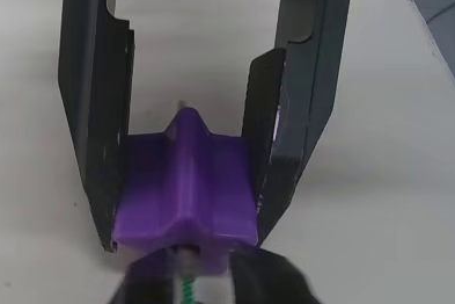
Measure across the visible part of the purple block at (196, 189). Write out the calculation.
Physical size ~ 2.9 cm
Opposite edges: (125, 179), (252, 198)
Size in the image = sqrt((252 - 125)**2 + (198 - 179)**2) = 128 px
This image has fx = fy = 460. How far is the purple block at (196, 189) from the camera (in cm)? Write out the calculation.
Depth = focal length * physical size / size in the image = 460 * 2.9 / 128 = 10.4 cm
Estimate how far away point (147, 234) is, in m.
0.099
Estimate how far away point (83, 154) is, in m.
0.098
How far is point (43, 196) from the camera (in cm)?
12.8
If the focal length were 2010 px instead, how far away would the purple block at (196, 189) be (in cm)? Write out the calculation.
Depth = focal length * physical size / size in the image = 2010 * 2.9 / 128 = 45.5 cm
